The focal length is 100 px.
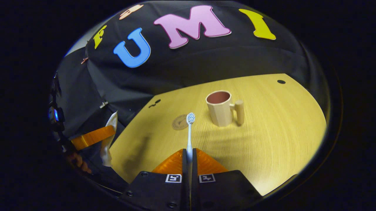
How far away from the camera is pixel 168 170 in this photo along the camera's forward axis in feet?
0.257

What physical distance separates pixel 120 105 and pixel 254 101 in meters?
1.083

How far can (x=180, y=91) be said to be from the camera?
0.657m

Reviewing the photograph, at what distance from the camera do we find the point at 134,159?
29.3 cm

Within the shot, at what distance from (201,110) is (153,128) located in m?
0.253

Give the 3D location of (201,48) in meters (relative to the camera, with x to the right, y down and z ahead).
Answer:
(0.070, -0.364, 0.402)

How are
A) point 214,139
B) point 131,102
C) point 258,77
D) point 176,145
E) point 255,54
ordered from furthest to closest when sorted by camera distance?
1. point 131,102
2. point 258,77
3. point 255,54
4. point 176,145
5. point 214,139

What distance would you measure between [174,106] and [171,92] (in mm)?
236

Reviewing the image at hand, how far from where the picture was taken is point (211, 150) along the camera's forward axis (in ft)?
0.751

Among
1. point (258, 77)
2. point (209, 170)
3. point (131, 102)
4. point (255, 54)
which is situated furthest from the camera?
point (131, 102)

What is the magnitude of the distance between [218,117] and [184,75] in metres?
0.437

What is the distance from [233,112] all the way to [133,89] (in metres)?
0.805

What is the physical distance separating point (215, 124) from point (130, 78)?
29.14 inches

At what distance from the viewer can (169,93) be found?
71.0 cm

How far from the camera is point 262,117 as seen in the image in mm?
230

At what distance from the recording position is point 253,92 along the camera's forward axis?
0.341 metres

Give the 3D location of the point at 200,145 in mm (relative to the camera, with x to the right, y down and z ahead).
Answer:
(37, 126, 255)

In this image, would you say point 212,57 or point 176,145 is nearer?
point 176,145

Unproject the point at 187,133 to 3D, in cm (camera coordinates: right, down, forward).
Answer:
(-0.3, 10.0, 32.3)

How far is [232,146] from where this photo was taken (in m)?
0.210

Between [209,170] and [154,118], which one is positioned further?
[154,118]

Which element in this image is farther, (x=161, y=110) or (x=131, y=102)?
(x=131, y=102)

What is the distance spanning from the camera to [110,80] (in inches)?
25.44
